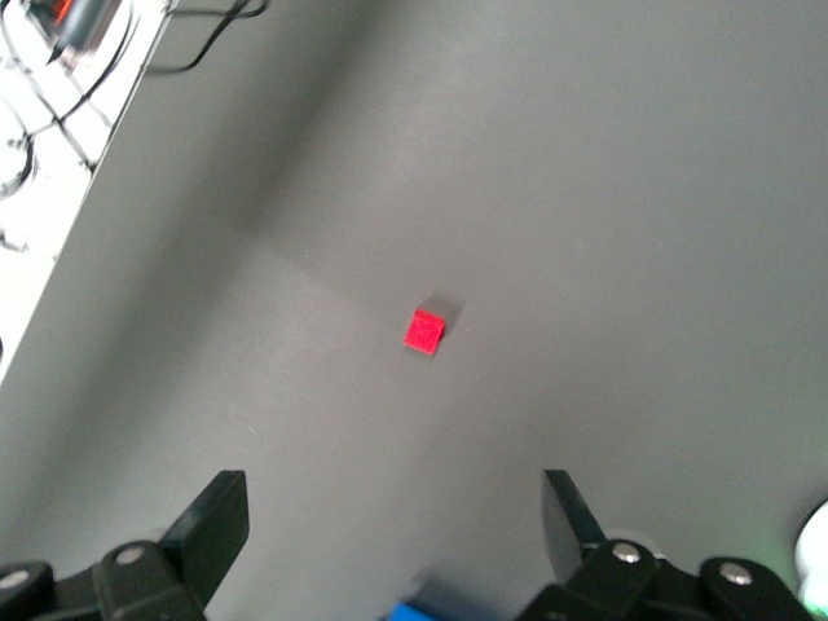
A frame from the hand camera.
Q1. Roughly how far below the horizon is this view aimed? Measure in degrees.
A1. 77°

